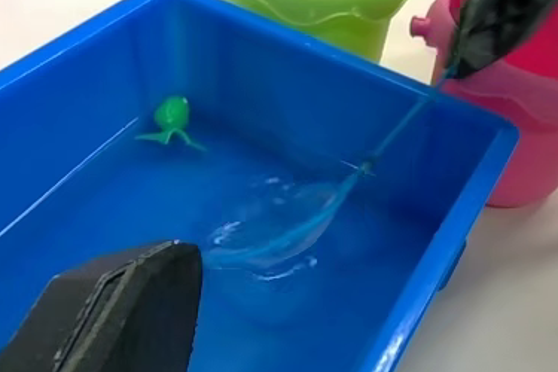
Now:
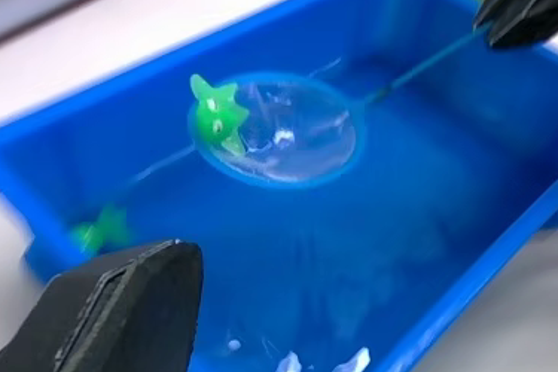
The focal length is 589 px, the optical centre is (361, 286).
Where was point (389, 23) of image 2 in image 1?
[183, 64]
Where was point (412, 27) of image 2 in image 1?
[214, 66]
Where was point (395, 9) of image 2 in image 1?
[186, 47]
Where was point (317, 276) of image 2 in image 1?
out of view
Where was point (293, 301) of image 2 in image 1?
out of view
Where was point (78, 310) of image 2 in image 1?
on the gripper
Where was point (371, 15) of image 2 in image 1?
[156, 59]
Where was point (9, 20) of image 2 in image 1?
out of view
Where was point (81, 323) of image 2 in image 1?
on the gripper
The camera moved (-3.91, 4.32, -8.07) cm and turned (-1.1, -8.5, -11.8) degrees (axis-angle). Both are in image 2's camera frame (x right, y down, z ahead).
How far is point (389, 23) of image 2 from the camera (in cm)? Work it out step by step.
Same point in image 1: (183, 64)
Lens distortion: small
Corrected for the turn = (183, 64) rotated by (1.1, 8.5, 11.8) degrees = (322, 35)
Disparity in x = 322 - 389 = -67 px
Pixels from centre = 322 - 361 = -39 px
Depth = (focal length · move right - pixels from centre · move ahead) / disparity = (589 · (-3.91) - (-39) · (-8.07)) / (-67) = (-2302.99 - 314.73) / (-67) = -2617.72 / (-67) = 39.1 cm
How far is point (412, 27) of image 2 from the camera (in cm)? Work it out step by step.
Same point in image 1: (214, 66)
Lens distortion: small
Corrected for the turn = (214, 66) rotated by (1.1, 8.5, 11.8) degrees = (351, 41)
Disparity in x = 351 - 412 = -61 px
Pixels from centre = 351 - 361 = -10 px
Depth = (focal length · move right - pixels from centre · move ahead) / disparity = (589 · (-3.91) - (-10) · (-8.07)) / (-61) = (-2302.99 - 80.7) / (-61) = -2383.69 / (-61) = 39.1 cm
